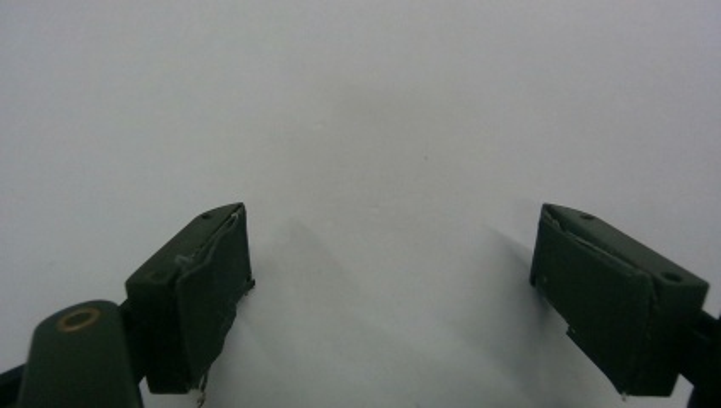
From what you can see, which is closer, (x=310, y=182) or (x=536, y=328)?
(x=536, y=328)

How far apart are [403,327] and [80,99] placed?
13.9 centimetres

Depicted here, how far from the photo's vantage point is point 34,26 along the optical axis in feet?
0.509

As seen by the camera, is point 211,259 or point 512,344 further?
point 512,344

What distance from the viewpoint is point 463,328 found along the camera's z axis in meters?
0.097

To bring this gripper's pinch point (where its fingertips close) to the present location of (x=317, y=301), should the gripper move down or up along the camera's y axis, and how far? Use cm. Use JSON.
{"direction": "down", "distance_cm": 2.0}

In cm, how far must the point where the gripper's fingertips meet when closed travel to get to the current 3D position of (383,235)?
0.5

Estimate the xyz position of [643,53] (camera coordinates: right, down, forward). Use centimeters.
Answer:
(11.7, -6.2, 15.1)

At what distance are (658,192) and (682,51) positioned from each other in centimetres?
7.9

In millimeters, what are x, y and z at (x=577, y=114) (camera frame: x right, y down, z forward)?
(79, -32, 133)

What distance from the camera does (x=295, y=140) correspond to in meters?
0.125

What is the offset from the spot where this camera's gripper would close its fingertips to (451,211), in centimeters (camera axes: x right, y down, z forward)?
(1.9, -0.4, 0.1)

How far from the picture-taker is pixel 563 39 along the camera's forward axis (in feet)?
0.504

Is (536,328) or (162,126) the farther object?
(162,126)

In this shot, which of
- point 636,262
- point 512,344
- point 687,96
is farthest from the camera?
point 687,96

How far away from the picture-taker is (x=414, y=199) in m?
0.115

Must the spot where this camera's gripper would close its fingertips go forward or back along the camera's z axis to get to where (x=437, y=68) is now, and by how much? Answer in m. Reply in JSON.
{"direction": "forward", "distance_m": 0.031}

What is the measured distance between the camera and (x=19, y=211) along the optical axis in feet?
0.371

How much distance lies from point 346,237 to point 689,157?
121 mm

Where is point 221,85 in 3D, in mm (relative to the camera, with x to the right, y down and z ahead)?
(-51, -44, 137)

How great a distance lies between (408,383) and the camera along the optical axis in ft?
0.298

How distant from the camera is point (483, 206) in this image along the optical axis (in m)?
0.114

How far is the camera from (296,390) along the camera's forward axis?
0.295 ft

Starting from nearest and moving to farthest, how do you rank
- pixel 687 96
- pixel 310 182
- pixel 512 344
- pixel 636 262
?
pixel 636 262
pixel 512 344
pixel 310 182
pixel 687 96

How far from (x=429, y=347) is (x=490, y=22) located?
137 mm

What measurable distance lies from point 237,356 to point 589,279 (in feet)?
0.270

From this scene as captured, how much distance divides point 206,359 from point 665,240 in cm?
12.8
